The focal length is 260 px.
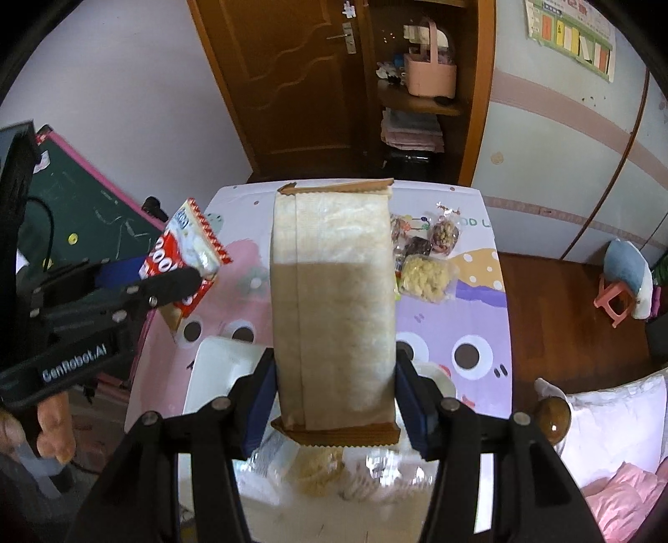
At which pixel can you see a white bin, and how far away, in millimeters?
[216,363], 323 millimeters

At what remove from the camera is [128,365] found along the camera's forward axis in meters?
0.077

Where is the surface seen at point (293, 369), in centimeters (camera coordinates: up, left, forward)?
(-3.5, 1.8, 10.5)

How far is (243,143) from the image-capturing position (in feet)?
4.747

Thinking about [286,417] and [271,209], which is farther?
[271,209]

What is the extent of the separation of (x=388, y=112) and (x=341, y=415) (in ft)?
4.463

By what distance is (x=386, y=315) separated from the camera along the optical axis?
0.106 meters

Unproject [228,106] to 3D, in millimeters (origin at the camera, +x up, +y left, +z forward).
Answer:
(1123, 658, 1187)

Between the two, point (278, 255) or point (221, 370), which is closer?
point (278, 255)

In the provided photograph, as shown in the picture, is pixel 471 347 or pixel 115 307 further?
pixel 471 347

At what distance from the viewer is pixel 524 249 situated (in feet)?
3.536

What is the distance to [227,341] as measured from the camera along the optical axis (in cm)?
29.8

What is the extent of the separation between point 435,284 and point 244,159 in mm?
1653

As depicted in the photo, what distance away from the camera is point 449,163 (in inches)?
35.35

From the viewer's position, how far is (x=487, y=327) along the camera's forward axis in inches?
13.29

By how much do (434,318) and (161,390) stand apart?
488mm

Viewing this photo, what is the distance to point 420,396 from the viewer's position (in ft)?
0.261

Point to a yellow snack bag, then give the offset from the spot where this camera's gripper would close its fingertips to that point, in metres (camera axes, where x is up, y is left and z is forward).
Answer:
(425, 275), offset (0.056, -0.136, 0.240)

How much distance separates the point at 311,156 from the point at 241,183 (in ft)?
1.668

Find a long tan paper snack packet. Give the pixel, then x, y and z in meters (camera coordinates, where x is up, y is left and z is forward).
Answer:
(334, 272), at (0.007, 0.000, 0.107)

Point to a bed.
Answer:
(618, 418)
